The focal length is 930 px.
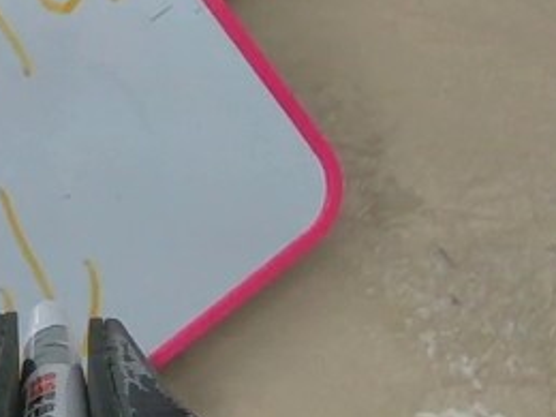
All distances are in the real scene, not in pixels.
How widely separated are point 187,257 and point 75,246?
4.1 cm

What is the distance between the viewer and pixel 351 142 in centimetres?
39.7

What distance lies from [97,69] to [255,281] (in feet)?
0.316

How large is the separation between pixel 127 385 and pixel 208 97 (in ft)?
0.761

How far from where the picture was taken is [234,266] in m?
0.343

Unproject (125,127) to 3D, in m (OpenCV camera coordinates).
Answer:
(-0.054, -0.029, 0.325)

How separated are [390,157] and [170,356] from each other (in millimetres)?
124

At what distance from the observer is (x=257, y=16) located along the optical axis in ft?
1.380

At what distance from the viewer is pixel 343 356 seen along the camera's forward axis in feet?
1.203

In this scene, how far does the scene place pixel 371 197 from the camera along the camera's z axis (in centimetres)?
38.9

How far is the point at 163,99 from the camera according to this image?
0.327 meters

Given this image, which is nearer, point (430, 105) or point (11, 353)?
point (11, 353)

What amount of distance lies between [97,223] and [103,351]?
0.679ft

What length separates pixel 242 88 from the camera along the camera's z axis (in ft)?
1.102

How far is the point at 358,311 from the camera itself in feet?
1.223

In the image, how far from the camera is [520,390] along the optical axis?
1.183 ft

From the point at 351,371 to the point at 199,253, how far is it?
2.96 inches

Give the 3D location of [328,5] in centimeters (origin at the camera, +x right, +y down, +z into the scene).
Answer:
(2.0, -8.9, 42.1)

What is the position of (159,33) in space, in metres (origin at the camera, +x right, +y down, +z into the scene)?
(-0.042, -0.062, 0.324)
